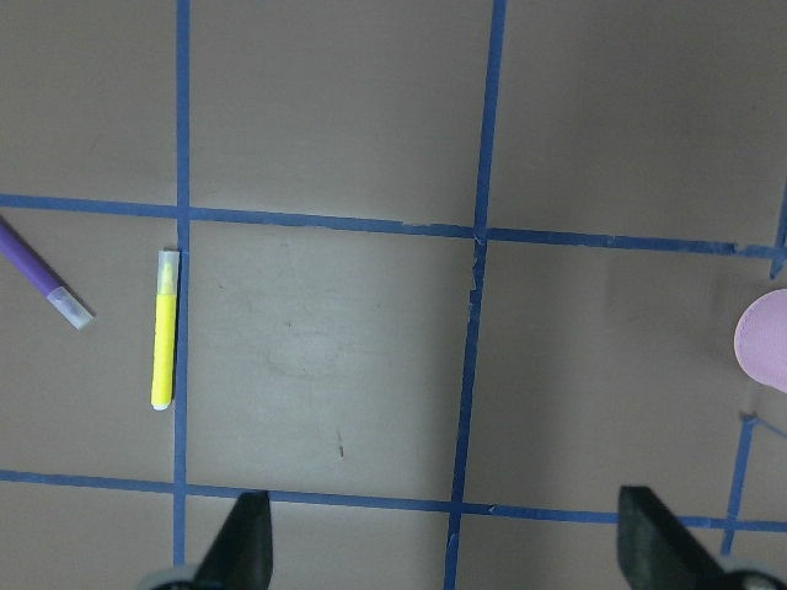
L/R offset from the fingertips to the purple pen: Left by 32.3 cm.
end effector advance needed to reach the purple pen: 30.6 cm.
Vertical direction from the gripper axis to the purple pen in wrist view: Up.
